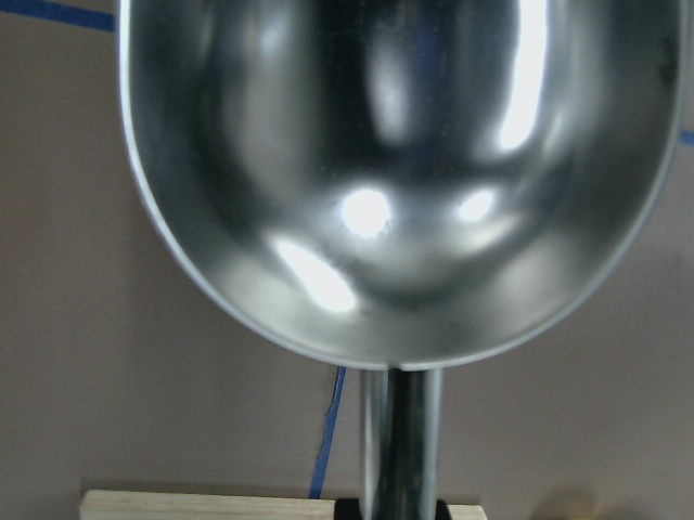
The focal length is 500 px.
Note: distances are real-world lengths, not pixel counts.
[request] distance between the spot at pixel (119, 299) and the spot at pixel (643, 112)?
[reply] about 32.5 cm
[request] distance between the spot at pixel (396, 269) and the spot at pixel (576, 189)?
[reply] about 5.1 cm
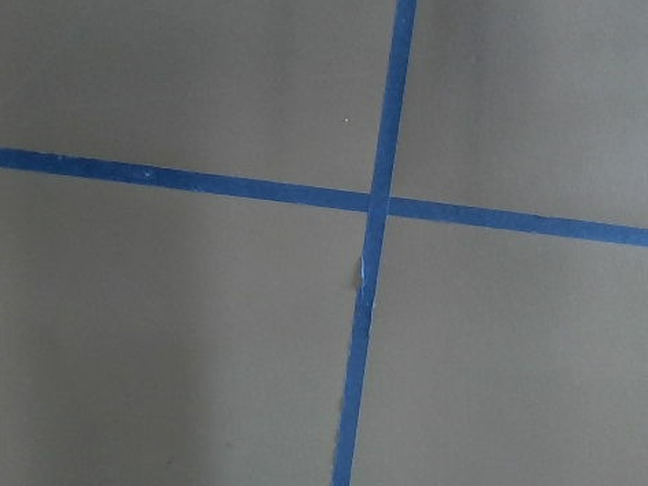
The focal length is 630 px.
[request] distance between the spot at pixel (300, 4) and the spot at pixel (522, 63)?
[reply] about 11.8 cm
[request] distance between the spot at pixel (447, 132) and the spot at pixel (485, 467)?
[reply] about 18.7 cm
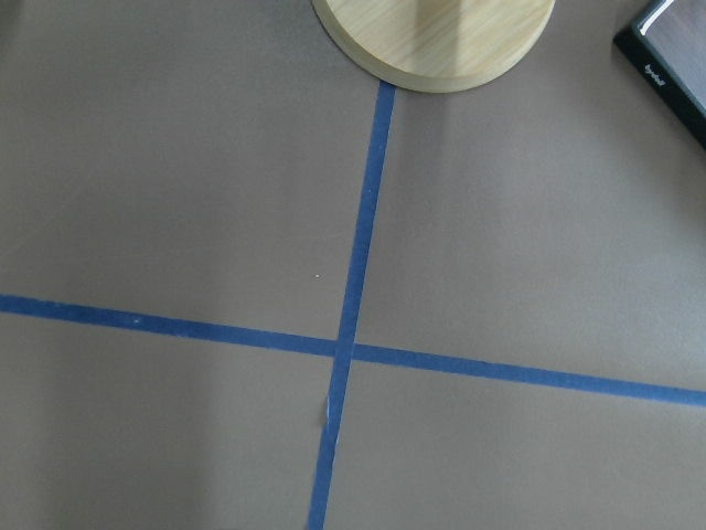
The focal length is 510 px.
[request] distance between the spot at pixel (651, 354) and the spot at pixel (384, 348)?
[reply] about 17.2 cm
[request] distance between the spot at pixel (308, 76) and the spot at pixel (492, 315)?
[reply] about 17.8 cm
